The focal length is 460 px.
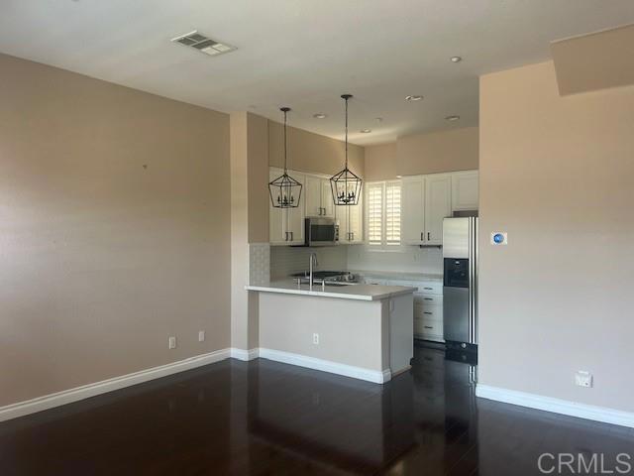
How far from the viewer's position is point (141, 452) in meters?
3.22

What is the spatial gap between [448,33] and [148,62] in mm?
2471

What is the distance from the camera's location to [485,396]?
4254 millimetres

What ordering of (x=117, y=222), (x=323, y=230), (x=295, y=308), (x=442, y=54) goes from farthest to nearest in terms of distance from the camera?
1. (x=323, y=230)
2. (x=295, y=308)
3. (x=117, y=222)
4. (x=442, y=54)

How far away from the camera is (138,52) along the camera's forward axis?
3.74 meters

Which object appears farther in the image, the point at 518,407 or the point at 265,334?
the point at 265,334

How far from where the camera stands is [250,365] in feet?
17.5

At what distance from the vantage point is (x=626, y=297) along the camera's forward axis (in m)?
3.65

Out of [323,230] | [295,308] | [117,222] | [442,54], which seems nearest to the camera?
[442,54]

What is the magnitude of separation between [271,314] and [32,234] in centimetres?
269

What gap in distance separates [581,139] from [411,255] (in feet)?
11.8

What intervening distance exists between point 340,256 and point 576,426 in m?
4.53

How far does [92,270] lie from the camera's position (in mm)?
4348

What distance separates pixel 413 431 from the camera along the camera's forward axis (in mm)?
3555

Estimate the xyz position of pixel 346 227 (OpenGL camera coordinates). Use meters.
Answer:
(0.46, 0.16, -7.26)

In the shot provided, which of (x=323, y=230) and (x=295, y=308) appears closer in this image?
(x=295, y=308)

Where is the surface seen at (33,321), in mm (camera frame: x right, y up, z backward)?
(-2400, -708, -3930)

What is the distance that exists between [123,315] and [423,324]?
12.7 feet

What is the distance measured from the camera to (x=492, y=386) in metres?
4.23

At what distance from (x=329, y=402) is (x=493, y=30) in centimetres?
329

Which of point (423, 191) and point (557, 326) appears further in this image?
point (423, 191)

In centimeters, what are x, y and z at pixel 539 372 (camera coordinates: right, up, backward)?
(192, -116, -402)

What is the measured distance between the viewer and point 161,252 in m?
4.93
